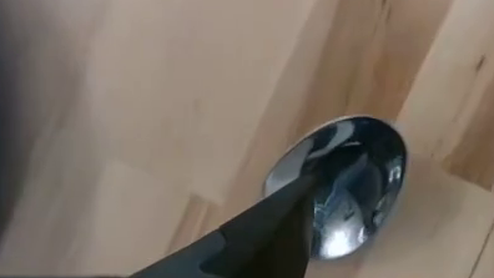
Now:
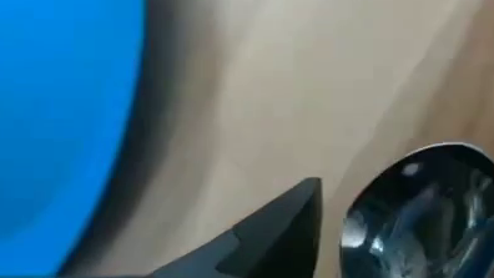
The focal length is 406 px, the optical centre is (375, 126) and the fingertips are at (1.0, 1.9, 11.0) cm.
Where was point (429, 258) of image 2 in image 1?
[361, 206]
